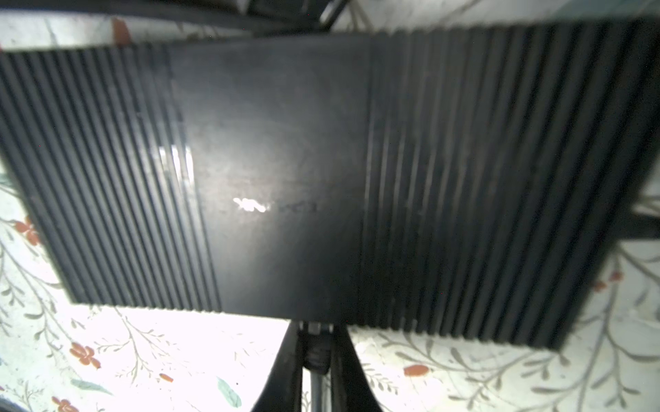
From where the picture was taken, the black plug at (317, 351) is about 7.5 cm away.
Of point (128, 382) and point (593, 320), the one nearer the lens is point (593, 320).
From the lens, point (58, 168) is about 6.0 cm away.
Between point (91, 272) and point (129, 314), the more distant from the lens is point (129, 314).
